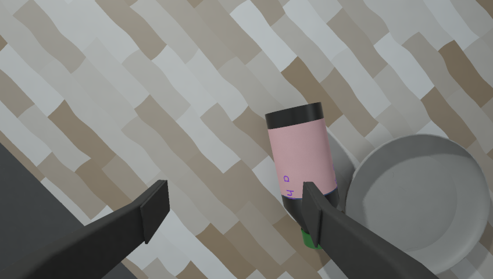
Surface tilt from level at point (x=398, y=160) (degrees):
0
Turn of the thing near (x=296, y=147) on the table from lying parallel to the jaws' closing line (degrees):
78
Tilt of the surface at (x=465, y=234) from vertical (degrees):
61
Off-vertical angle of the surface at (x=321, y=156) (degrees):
68
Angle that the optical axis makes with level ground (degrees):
86
